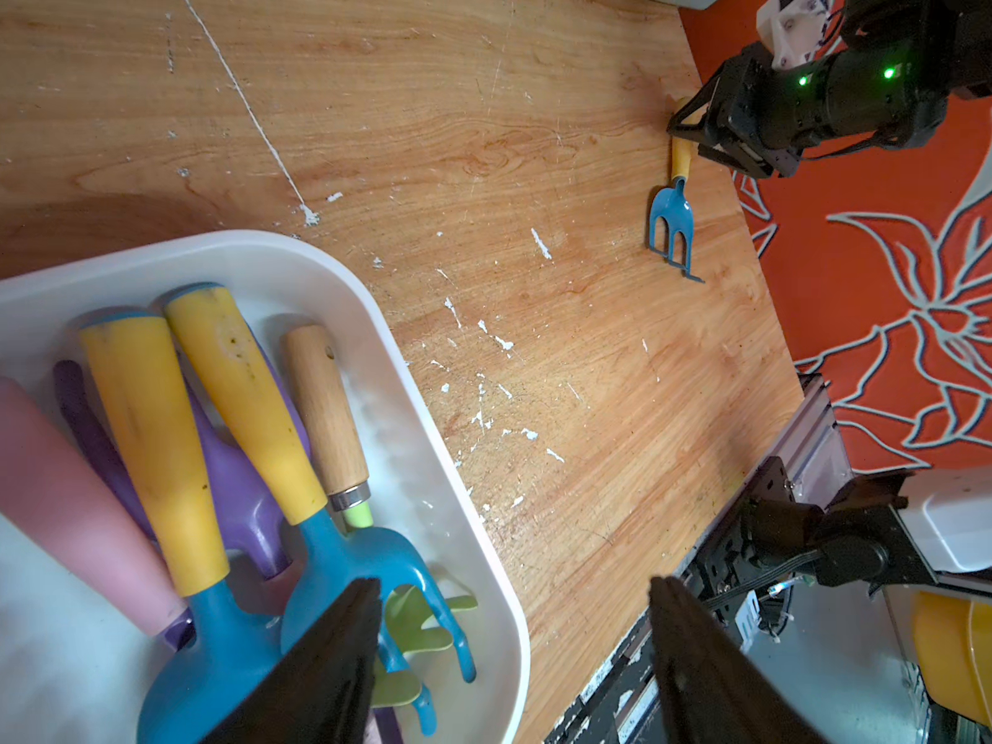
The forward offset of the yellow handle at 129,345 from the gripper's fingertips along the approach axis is 75 millimeters.
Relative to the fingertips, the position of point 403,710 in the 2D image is lower.
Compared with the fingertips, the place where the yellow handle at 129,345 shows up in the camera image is higher.
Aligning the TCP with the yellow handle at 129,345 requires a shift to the left.
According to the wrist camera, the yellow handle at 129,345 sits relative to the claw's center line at 24 millimeters up.
